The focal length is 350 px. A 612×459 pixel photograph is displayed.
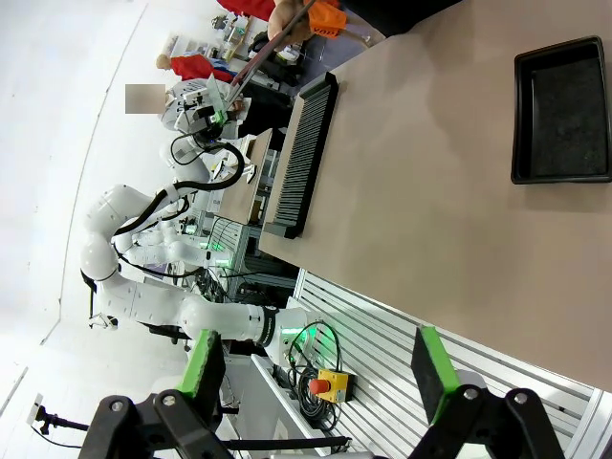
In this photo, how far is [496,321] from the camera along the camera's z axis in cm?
36.7

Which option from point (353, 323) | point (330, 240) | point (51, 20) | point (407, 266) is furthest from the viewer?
point (51, 20)

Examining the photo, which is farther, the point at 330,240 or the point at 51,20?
the point at 51,20

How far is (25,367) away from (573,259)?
14.656 feet

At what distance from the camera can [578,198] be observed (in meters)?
0.296

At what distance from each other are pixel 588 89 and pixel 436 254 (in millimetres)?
320

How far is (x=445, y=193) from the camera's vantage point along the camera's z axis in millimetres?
494

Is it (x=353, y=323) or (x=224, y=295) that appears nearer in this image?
(x=353, y=323)

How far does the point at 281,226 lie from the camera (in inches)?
36.95

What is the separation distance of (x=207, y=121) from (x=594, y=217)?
0.864 meters

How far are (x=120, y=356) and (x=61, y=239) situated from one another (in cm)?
189.4

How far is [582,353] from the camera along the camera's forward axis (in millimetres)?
256

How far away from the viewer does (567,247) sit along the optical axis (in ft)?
0.989

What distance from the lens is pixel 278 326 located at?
1010 millimetres

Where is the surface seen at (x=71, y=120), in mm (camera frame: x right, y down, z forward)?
(-3345, -1644, 3877)

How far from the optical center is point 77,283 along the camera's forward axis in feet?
14.176

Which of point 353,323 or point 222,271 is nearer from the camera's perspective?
point 353,323

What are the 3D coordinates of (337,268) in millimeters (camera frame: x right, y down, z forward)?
(63, 66, 724)

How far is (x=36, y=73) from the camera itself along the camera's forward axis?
3429 mm

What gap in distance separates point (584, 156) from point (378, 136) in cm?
44.9

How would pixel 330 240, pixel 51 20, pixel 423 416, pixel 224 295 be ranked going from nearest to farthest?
pixel 423 416 < pixel 330 240 < pixel 224 295 < pixel 51 20

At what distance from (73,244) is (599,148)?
5.421m

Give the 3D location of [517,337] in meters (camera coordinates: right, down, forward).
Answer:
(0.242, 0.115, 0.334)
